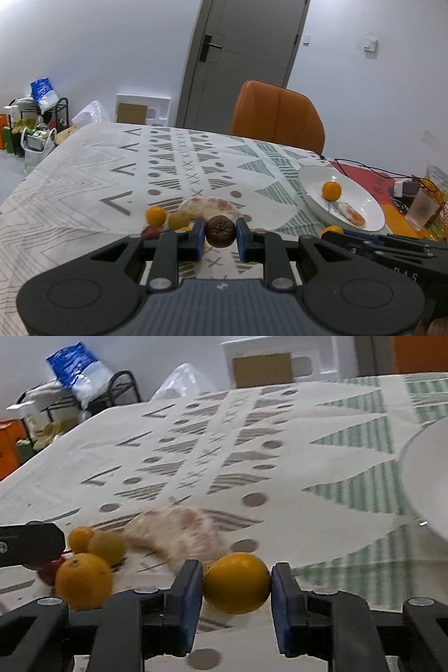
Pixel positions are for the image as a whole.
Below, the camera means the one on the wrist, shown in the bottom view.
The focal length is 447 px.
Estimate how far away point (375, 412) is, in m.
0.427
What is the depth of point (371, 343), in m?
1.635
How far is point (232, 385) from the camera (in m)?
1.835
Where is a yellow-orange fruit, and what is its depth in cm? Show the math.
Pixel: (236, 582)
Edges: (236, 552), (236, 614)
Size in the image = 614 - 552 = 62 px
True size ≈ 1.8 cm
Depth = focal length · true size / size in the image = 447 · 1.8 / 62 = 13.0 cm
